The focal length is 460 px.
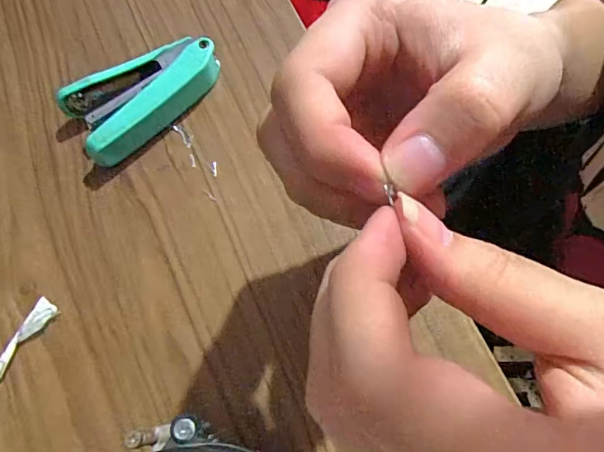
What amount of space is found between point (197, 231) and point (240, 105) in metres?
0.08

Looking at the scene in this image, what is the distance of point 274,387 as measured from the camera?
21.6cm

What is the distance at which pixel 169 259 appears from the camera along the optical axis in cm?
24.5

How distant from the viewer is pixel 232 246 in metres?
0.24

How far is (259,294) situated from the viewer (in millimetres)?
236

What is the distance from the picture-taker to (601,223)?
0.739ft

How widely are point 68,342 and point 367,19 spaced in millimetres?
207

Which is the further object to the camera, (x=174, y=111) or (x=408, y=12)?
(x=174, y=111)

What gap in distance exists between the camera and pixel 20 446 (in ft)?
0.71

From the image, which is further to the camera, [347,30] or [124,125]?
[124,125]

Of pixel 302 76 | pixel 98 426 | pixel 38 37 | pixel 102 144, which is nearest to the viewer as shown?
pixel 302 76

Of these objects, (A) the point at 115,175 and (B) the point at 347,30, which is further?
(A) the point at 115,175

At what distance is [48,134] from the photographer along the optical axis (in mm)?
272

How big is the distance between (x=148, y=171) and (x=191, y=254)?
5.7 centimetres

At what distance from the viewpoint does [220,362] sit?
22.4 centimetres

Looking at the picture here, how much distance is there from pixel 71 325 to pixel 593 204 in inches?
10.65

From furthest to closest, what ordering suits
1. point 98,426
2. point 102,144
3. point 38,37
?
point 38,37 > point 102,144 > point 98,426

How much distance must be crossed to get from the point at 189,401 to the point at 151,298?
0.184ft

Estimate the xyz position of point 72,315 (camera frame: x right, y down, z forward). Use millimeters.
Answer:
(-118, 46, 235)

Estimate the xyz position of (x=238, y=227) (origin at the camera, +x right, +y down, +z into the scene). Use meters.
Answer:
(-0.035, 0.001, 0.248)

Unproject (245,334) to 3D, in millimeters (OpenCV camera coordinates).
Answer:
(-28, 54, 229)

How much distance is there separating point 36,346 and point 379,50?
21.5cm

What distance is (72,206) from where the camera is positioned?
257 mm
